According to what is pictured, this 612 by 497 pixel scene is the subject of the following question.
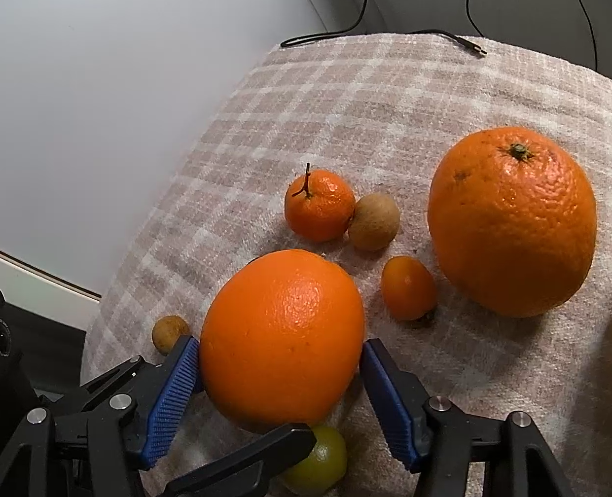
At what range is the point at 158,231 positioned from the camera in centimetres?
24.5

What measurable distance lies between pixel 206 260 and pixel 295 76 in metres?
0.19

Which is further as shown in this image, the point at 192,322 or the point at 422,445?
the point at 192,322

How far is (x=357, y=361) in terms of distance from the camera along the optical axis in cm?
10.9

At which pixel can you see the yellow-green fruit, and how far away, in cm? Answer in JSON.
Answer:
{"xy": [316, 460], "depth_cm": 9.5}

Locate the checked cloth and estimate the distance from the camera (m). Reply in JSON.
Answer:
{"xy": [447, 91], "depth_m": 0.173}

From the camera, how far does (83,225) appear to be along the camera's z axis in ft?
0.79

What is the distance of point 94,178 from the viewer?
0.772 feet

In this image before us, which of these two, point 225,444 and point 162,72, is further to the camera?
point 162,72

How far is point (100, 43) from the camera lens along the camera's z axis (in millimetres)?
187

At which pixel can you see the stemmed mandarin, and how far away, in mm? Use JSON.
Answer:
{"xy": [319, 206], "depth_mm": 147}

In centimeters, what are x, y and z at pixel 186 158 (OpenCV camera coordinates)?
(-11.8, -9.2, 28.1)

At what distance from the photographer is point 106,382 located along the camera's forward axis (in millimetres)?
133

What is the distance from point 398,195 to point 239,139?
155 millimetres

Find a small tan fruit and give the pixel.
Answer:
(171,332)

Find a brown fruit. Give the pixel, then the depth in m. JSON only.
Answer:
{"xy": [374, 222], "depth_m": 0.139}

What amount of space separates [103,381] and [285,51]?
0.35 m

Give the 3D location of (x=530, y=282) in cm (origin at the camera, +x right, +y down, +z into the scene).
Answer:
(7.3, 0.9, 7.8)

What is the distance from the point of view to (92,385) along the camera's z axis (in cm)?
13.3

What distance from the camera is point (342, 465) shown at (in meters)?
0.10

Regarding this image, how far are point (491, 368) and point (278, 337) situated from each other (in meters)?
0.09

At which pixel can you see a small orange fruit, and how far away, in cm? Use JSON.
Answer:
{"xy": [407, 288], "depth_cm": 12.0}

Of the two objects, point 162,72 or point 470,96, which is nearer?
point 470,96
